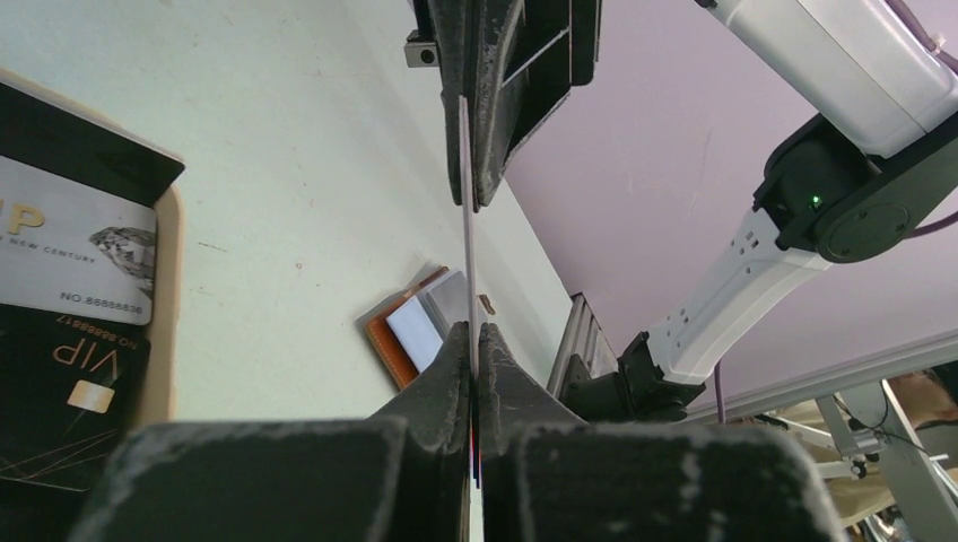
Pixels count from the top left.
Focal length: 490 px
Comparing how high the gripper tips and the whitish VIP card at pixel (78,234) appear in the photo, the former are lower.
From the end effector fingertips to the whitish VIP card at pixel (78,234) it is 0.150 m.
